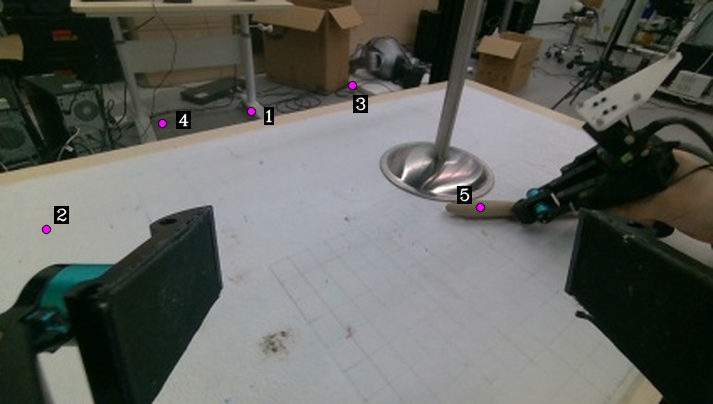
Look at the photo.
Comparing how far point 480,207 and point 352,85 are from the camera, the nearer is point 480,207.
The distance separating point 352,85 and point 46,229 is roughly 226.6 cm.
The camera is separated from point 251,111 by 200.4 cm.
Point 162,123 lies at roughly 189.7 cm from the camera.
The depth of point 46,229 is 34.6 cm.
